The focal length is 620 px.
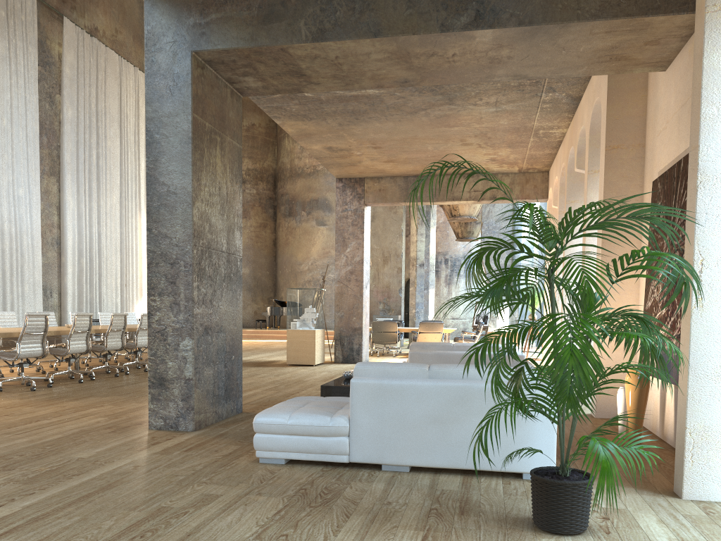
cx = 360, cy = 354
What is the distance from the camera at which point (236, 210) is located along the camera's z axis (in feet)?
20.6

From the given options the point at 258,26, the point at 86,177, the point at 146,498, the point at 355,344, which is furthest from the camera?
the point at 86,177

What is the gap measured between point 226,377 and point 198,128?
7.59ft

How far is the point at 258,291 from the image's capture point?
1117 inches

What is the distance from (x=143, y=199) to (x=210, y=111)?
15.7 meters

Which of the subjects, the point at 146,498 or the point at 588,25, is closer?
the point at 146,498

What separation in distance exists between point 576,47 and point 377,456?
3.72 metres

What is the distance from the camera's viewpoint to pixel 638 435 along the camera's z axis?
16.6ft

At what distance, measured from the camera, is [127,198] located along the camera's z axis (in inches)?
754

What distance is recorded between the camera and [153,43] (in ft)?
17.4

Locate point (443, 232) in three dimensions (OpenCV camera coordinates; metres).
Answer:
(3.47, -5.07, 25.70)

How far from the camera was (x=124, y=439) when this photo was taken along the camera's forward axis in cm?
511

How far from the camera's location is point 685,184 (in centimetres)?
474

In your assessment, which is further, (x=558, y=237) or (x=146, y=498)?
(x=146, y=498)

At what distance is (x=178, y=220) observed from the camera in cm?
537

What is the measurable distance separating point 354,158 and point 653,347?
8.73 m

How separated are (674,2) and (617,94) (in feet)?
5.74

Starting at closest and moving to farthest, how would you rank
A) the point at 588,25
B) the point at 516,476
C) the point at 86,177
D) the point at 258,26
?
1. the point at 516,476
2. the point at 588,25
3. the point at 258,26
4. the point at 86,177

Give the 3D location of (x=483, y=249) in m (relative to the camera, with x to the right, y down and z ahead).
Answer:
(0.65, -0.55, 3.27)

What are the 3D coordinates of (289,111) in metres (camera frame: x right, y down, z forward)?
(-0.99, -3.38, 8.61)

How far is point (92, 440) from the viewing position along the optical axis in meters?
5.04

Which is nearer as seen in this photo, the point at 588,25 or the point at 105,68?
the point at 588,25

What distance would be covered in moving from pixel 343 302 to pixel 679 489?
9.79 metres
